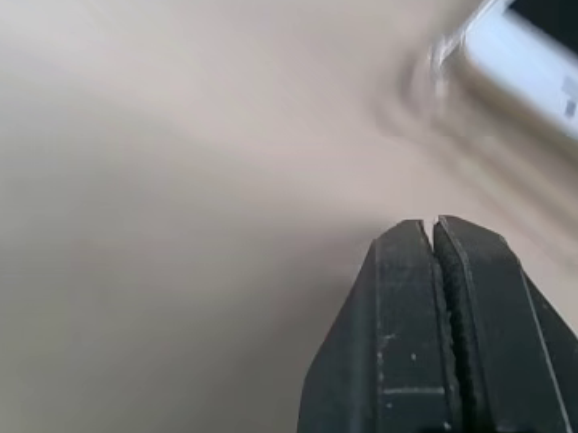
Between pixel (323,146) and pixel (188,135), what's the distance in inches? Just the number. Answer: 1.0
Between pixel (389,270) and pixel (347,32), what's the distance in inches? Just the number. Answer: 2.5
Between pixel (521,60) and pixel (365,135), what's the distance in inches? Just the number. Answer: 1.3
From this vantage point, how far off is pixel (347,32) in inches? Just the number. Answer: 4.8
